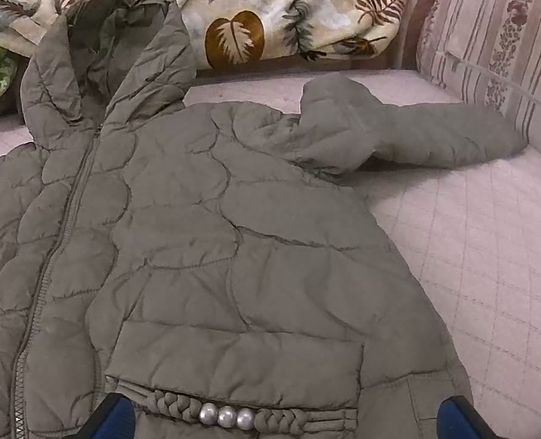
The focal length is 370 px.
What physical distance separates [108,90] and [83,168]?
207 millimetres

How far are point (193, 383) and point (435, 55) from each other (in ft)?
2.588

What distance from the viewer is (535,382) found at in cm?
19.9

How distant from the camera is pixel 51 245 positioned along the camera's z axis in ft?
0.937

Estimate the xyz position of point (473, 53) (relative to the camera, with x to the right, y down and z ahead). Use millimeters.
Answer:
(384, -346, 589)

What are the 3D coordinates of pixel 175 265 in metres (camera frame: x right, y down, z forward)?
(-0.064, 0.030, 0.241)

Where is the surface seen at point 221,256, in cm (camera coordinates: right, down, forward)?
(-3.3, 2.4, 24.6)

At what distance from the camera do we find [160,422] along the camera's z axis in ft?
0.520

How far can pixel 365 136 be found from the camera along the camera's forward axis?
1.071ft

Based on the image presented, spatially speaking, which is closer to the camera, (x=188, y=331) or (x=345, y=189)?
(x=188, y=331)

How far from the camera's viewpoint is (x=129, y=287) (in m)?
0.228

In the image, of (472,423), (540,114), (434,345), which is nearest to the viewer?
(472,423)

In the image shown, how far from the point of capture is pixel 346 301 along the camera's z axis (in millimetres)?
209

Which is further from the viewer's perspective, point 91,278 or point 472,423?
point 91,278

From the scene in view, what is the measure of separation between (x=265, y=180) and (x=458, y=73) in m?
0.558

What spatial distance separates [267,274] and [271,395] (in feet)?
0.259

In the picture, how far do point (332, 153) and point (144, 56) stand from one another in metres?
0.334

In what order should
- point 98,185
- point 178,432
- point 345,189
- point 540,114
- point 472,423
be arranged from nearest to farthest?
point 472,423, point 178,432, point 345,189, point 98,185, point 540,114

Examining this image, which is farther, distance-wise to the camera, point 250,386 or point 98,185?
point 98,185

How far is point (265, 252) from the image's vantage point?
24.4 cm

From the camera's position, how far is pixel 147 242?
26.6cm

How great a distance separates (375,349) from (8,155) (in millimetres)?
538

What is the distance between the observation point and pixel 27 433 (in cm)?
14.9
